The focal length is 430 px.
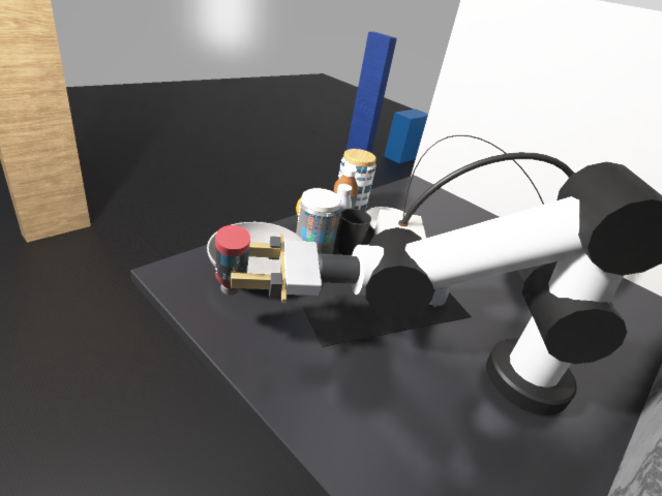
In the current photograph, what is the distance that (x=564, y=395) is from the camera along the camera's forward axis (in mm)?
666

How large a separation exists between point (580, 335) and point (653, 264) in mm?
131

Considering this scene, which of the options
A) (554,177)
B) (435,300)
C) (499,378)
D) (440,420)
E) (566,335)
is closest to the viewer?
(566,335)

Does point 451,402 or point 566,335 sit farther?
point 451,402

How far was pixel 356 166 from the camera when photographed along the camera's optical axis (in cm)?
103.6

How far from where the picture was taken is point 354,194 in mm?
1003

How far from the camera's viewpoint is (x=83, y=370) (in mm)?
1686

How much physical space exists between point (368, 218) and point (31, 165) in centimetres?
197.2

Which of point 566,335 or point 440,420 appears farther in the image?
point 440,420

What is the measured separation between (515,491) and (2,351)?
75.50 inches

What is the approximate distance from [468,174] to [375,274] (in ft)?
2.49

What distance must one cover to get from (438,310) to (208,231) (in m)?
2.03

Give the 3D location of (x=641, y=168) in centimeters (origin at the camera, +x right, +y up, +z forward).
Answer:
(70.4, 17.9, 97.2)

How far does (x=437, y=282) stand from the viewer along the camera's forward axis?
0.65 metres

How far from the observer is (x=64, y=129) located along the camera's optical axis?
6.976 feet

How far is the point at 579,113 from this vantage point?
3.358ft

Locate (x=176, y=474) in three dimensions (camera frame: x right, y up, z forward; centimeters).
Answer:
(-51.1, -75.0, 141.7)

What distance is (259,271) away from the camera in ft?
2.78

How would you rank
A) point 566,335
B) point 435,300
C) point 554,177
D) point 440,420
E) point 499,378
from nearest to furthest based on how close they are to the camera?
point 566,335 → point 440,420 → point 499,378 → point 435,300 → point 554,177

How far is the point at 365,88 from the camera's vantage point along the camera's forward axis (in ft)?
6.88

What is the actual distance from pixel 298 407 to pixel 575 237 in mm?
436

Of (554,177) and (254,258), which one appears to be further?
(554,177)

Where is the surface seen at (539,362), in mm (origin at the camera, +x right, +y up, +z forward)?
(318, -174, 654)
